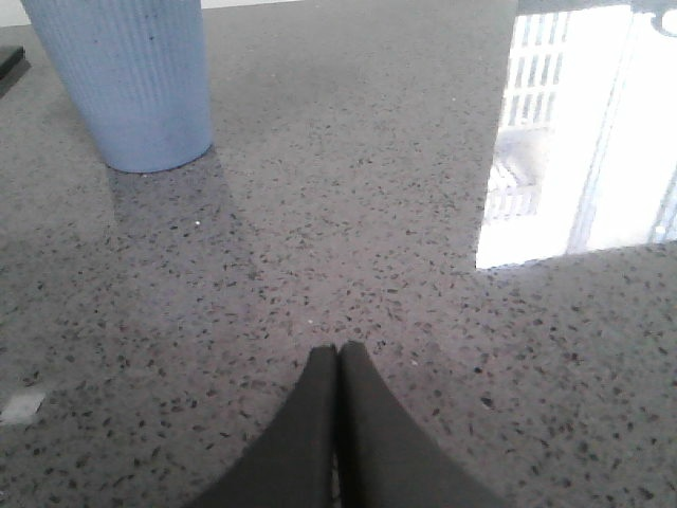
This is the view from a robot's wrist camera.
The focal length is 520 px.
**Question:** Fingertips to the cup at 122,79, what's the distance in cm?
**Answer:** 17.7cm

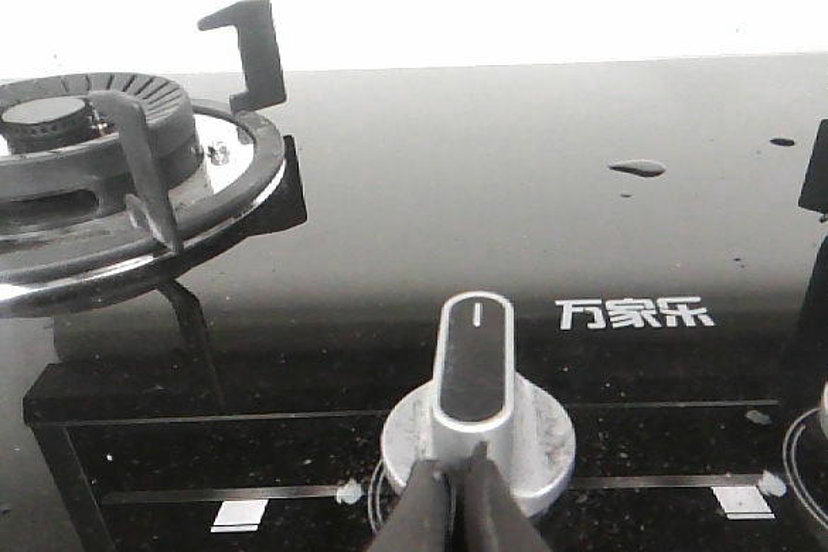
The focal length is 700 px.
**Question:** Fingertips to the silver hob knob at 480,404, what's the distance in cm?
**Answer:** 2.2cm

